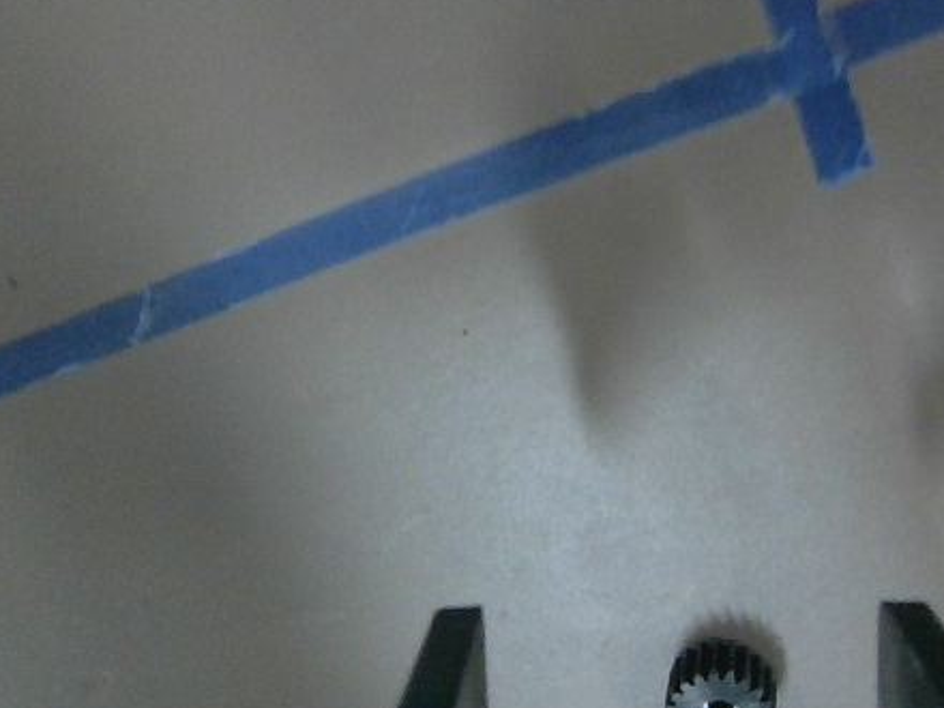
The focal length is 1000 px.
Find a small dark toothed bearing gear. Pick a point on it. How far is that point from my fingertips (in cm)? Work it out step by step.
Where the fingertips would meet: at (678, 653), depth ~ 16.0 cm
Small dark toothed bearing gear: at (721, 689), depth ~ 19.3 cm
Ahead = object depth - fingertip depth = 19.3 - 16.0 = 3.3 cm
Right of the fingertips ~ 1.1 cm
Down from the fingertips ~ 1.9 cm
Straight-line distance = sqrt(ahead**2 + right**2 + down**2) = sqrt(3.3**2 + 1.1**2 + 1.9**2) = 4.0 cm
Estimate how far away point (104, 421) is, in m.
0.209
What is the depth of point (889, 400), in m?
0.183
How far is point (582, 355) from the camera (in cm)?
19.0
